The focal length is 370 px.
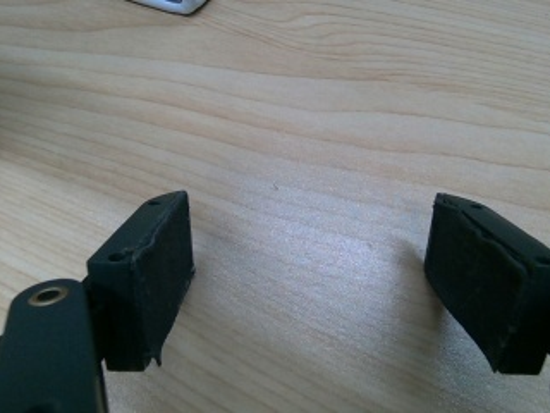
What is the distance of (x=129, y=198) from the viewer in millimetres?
117

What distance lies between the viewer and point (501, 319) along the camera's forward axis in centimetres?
6.6

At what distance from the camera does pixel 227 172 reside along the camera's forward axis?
0.121 metres

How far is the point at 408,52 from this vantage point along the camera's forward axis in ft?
0.487

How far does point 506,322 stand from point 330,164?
0.071 metres

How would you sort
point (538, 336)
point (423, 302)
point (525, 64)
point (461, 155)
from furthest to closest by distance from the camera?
point (525, 64) > point (461, 155) > point (423, 302) > point (538, 336)

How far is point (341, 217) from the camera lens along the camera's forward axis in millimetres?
114

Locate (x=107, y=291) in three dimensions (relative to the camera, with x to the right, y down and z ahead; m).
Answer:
(-0.029, 0.015, 0.064)

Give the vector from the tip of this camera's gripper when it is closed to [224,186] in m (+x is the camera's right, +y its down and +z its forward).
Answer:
(-0.026, -0.013, 0.006)

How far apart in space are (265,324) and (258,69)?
95mm

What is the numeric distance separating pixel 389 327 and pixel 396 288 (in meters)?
0.011

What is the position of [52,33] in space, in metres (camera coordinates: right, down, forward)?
(-0.092, -0.071, 0.154)

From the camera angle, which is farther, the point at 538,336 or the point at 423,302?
the point at 423,302

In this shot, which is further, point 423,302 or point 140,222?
point 423,302

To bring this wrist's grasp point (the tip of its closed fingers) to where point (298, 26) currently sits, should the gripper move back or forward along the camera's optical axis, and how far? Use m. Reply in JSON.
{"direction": "forward", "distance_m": 0.043}

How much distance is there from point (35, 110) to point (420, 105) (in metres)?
0.139

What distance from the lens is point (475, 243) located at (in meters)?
0.073

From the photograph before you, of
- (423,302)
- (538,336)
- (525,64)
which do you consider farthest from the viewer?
(525,64)

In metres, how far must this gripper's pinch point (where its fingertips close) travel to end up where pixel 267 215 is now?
0.013

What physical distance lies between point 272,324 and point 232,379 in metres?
0.016

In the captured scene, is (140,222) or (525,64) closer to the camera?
(140,222)

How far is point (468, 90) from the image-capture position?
13.9 cm

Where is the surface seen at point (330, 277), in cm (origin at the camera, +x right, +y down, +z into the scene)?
(1.6, 2.0, 10.5)

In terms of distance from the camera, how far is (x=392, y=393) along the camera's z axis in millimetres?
91

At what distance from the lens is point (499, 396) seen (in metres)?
0.090

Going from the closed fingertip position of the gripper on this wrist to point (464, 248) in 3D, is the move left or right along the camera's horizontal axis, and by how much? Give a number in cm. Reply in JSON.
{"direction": "right", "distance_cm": 2.9}

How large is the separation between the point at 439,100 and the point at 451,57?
0.025 metres
